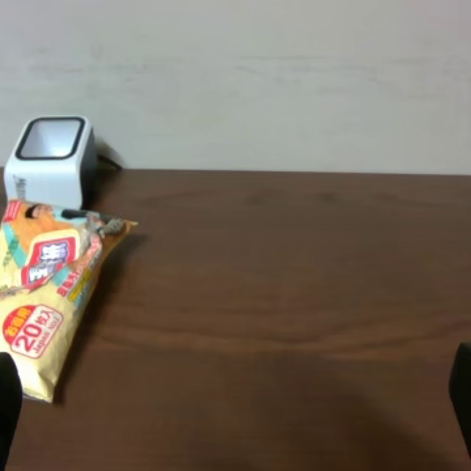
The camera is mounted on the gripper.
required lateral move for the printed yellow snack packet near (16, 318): left
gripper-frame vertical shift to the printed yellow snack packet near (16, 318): 10.2 cm down
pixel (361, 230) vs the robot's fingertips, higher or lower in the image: higher
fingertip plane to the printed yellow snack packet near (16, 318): 16.6 cm
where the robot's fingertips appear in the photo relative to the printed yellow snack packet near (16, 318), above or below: below
